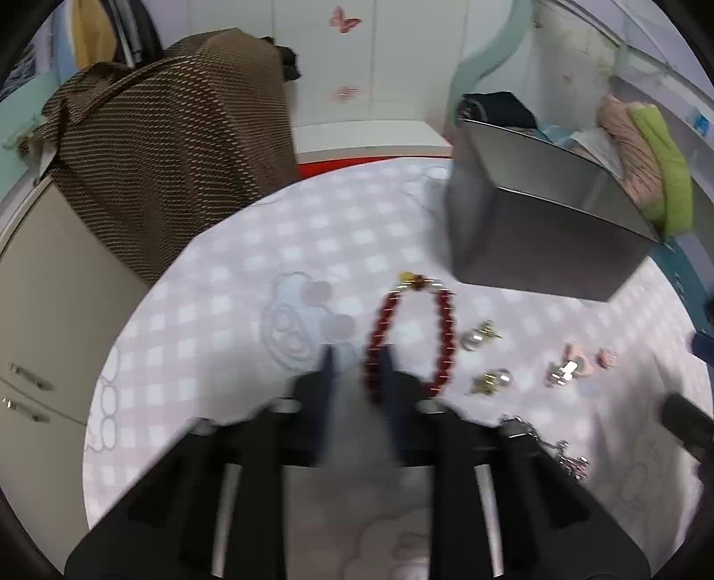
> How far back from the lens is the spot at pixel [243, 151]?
Looks like 40.9 cm.
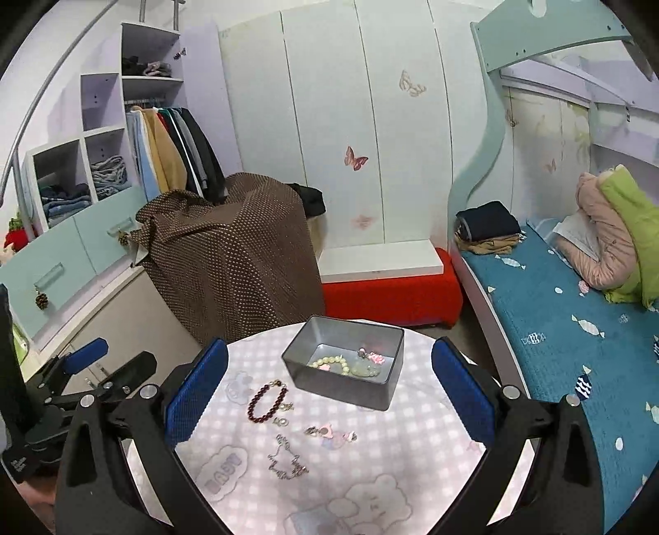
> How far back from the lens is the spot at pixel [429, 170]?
Looks like 119.2 cm.
